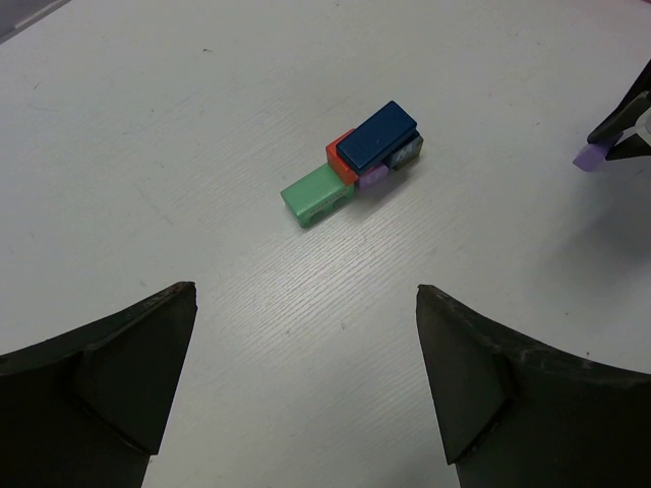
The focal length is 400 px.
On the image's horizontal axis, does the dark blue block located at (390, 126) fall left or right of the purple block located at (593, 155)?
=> Left
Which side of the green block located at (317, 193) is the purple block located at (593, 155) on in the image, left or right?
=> Right
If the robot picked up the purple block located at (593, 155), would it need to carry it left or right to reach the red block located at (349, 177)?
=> Left
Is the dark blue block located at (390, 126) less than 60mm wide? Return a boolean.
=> True
